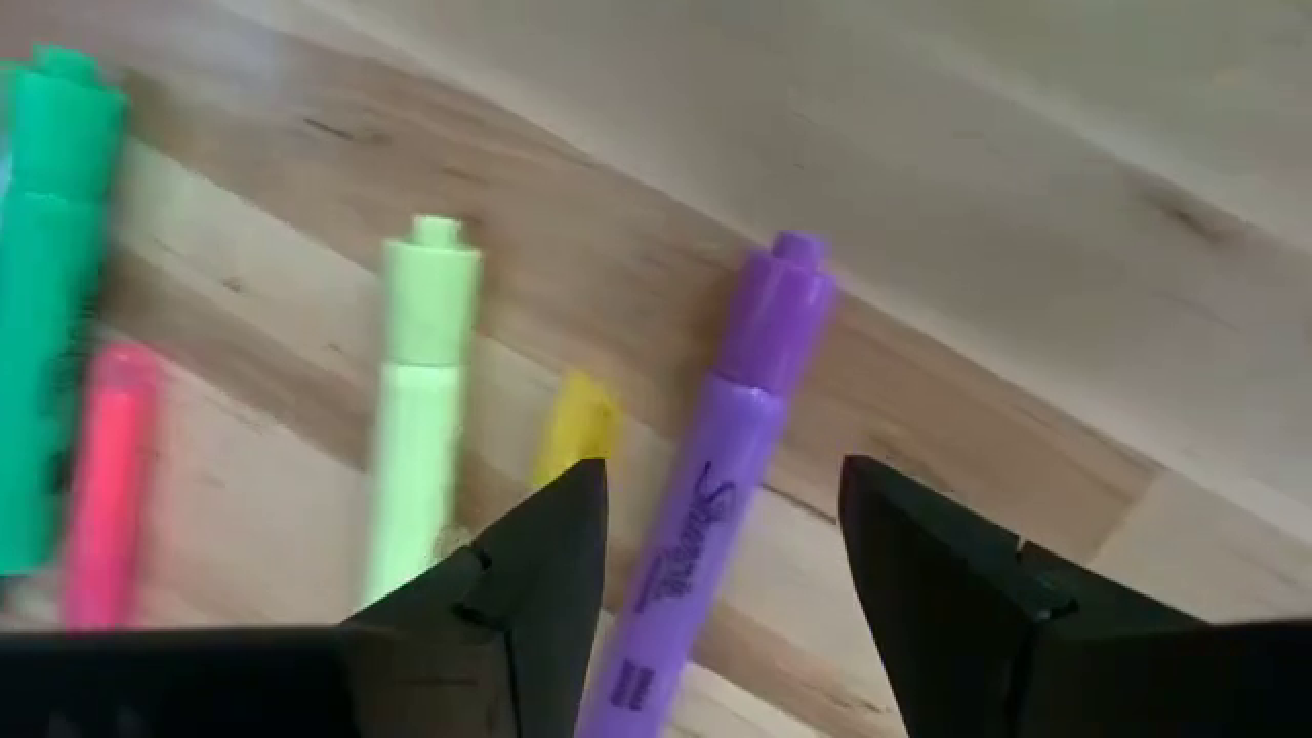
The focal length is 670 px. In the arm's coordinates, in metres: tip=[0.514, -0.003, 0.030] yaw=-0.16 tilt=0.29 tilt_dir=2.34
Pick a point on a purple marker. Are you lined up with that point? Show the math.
Purple marker: pixel (782, 306)
Spot straight below the gripper: (745, 452)
Offset right in the picture ≈ 0.006 m
Offset up in the picture ≈ 0.028 m
Picture right, in the arm's axes = (cos(yaw), sin(yaw)) = (cos(-0.16), sin(-0.16)) = (0.987, -0.159)
Picture up, in the arm's axes = (-sin(yaw), cos(yaw)) = (0.159, 0.987)
Move = offset right * picture right + offset up * picture up = 0.006 * (0.987, -0.159) + 0.028 * (0.159, 0.987) = (0.010, 0.027) m
Target = tip + move = (0.514, -0.003) + (0.010, 0.027) = (0.524, 0.024) m
Distance to move = sqrt(0.010^2 + 0.027^2) = 0.029 m
Lined up (within 0.02 m)? 0.029 >= 0.02, so no
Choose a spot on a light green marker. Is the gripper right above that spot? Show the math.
Light green marker: pixel (435, 263)
Spot straight below the gripper: (745, 452)
Offset right in the picture ≈ -0.062 m
Offset up in the picture ≈ 0.036 m
Picture right, in the arm's axes = (cos(yaw), sin(yaw)) = (cos(-0.16), sin(-0.16)) = (0.987, -0.159)
Picture up, in the arm's axes = (-sin(yaw), cos(yaw)) = (0.159, 0.987)
Move = offset right * picture right + offset up * picture up = -0.062 * (0.987, -0.159) + 0.036 * (0.159, 0.987) = (-0.055, 0.045) m
Target = tip + move = (0.514, -0.003) + (-0.055, 0.045) = (0.459, 0.042) m
Distance to move = sqrt((-0.055)^2 + 0.045^2) = 0.071 m
Lined up (within 0.02 m)? 0.071 >= 0.02, so no
